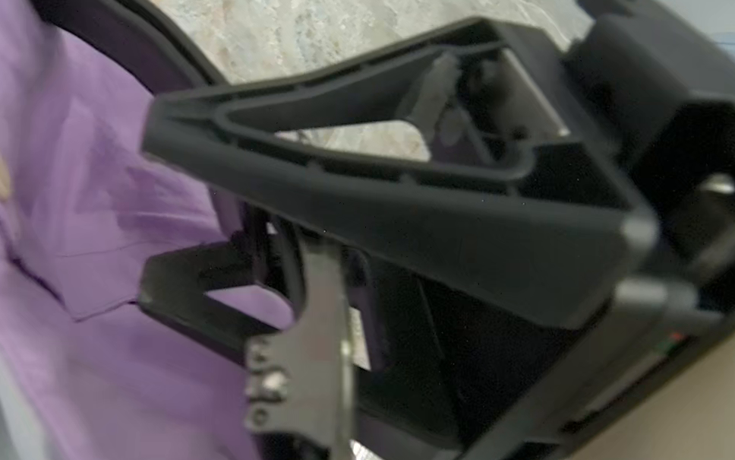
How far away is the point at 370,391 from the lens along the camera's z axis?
4.42 inches

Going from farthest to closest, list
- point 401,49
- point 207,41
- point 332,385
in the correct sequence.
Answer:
point 207,41
point 401,49
point 332,385

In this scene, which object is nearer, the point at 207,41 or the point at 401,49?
the point at 401,49

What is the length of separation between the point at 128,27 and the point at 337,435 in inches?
4.39

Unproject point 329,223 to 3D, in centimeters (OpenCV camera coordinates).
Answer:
(-0.7, -0.1, 9.0)

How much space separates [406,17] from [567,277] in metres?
0.410

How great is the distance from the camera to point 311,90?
10.8 centimetres

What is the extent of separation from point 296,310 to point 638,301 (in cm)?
5.3

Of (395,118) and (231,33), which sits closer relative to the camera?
(395,118)

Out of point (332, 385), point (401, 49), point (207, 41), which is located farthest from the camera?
point (207, 41)

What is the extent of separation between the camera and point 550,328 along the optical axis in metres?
0.097

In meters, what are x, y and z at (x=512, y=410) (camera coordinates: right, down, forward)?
(0.025, 0.031, 0.104)

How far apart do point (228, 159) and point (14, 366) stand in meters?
0.051

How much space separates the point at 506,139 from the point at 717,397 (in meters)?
0.053

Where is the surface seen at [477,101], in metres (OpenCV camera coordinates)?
(0.023, -0.027, 0.122)

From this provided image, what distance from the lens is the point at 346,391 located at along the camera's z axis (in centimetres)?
8.6

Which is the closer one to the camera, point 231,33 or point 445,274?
point 445,274

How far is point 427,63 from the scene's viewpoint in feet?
0.395

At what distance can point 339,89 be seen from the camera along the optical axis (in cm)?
11.1

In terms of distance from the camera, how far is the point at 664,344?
0.094 metres

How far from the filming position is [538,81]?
4.52 inches

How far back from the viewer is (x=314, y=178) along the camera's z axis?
89 mm
